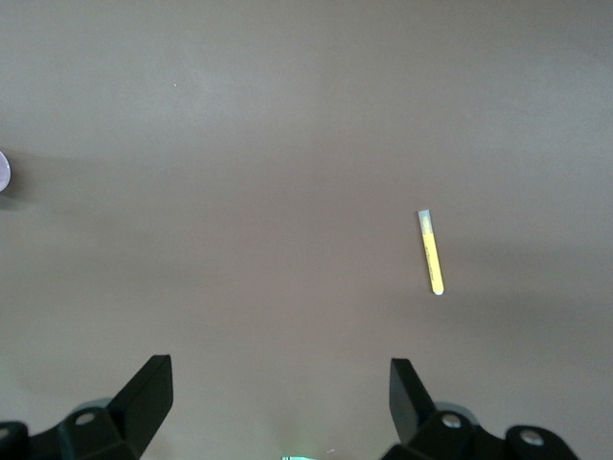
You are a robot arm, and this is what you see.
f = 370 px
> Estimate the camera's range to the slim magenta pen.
I don't see a slim magenta pen.
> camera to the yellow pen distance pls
21.8 inches
